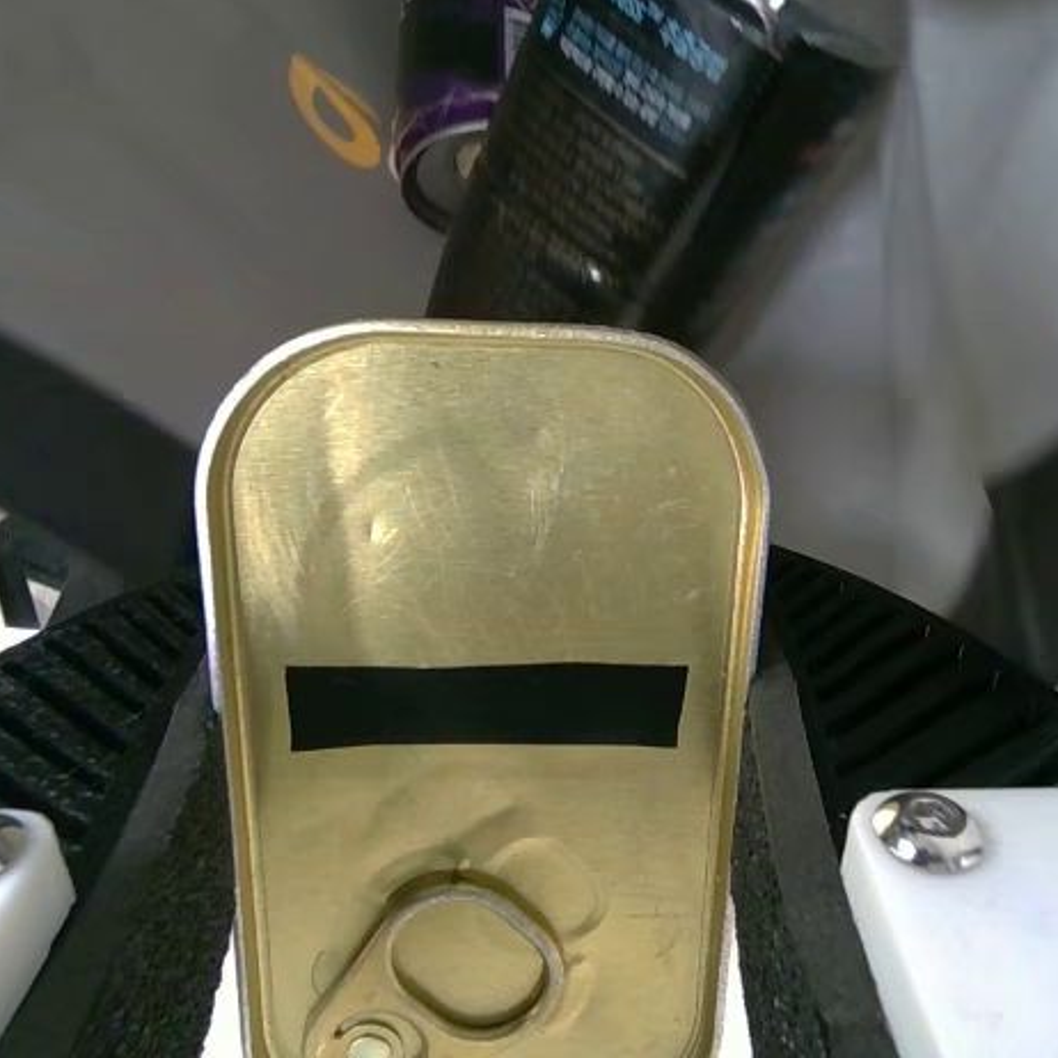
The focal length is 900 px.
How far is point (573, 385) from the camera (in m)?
0.088
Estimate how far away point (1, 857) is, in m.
0.061
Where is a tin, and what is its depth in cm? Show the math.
Location: (484, 537)
Edge pixels: (216, 690), (745, 690)
Size in pixels = 745 − 216 = 529 px
True size ≈ 5.4 cm
Distance from the camera = focal length × true size ÷ size in pixels = 900 × 5.4 ÷ 529 = 9.2 cm
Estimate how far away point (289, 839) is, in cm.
9.3
